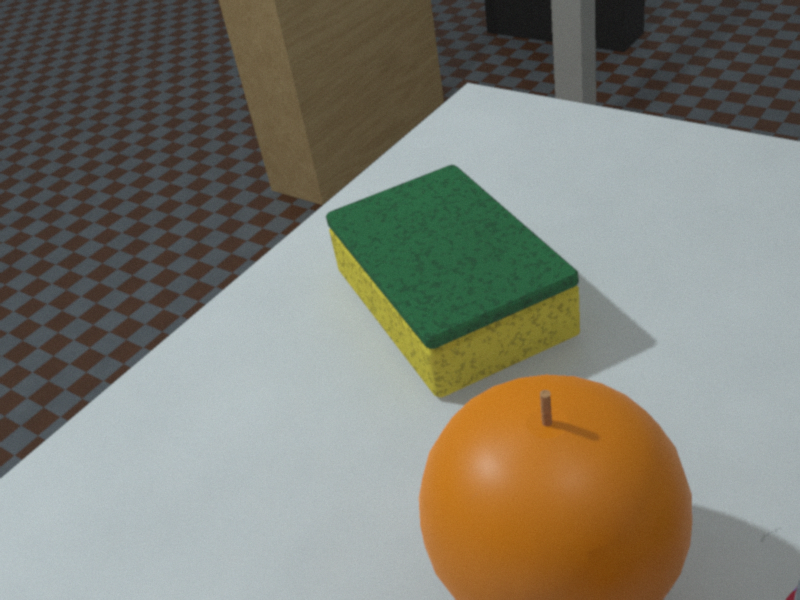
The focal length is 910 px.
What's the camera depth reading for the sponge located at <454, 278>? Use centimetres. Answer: 33 centimetres
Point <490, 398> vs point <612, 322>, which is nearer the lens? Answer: point <490, 398>
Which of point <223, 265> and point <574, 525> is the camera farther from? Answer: point <223, 265>
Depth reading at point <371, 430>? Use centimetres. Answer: 32 centimetres
